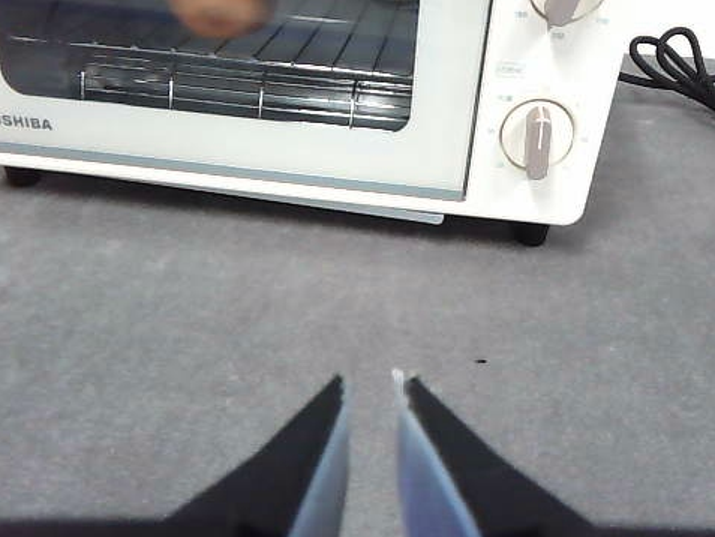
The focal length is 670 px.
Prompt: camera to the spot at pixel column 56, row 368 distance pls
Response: 300 mm

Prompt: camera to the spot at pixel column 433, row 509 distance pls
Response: 99 mm

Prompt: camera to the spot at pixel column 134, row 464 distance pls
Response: 260 mm

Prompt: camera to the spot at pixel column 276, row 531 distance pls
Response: 75 mm

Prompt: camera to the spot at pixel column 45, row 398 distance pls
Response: 286 mm

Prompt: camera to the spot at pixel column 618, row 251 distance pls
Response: 404 mm

